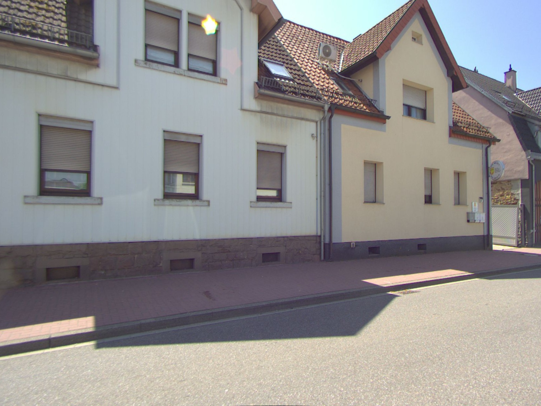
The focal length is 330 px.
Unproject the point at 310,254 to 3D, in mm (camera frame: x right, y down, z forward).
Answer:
(1191, 1457, 9849)

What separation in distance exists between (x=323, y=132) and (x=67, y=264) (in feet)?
23.9

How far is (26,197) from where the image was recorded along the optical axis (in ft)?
21.4

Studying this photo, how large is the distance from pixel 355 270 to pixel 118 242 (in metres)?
5.55

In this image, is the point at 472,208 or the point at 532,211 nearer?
the point at 472,208

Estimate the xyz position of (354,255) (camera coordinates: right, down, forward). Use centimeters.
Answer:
(267, 159, 1052)

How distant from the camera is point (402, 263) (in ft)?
31.0

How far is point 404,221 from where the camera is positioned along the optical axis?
38.6ft

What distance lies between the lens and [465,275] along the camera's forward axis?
8.08 m

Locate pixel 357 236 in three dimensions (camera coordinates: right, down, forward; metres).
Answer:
(2.79, 1.02, 10.57)

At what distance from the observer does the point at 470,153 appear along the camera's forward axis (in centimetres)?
1402

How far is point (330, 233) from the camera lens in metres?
10.1

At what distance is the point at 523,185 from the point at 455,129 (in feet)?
22.2

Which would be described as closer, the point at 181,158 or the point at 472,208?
the point at 181,158

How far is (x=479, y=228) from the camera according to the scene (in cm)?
1418

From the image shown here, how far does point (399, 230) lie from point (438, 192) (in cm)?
260

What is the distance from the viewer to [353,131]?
419 inches

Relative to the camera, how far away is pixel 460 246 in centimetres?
1342

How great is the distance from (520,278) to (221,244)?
7161 mm

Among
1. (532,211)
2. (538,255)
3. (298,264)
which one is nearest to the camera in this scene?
(298,264)

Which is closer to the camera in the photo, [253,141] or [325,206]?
[253,141]

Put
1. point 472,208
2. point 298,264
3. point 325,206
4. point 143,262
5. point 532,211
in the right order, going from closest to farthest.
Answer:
point 143,262
point 298,264
point 325,206
point 472,208
point 532,211

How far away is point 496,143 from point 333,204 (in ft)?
42.8
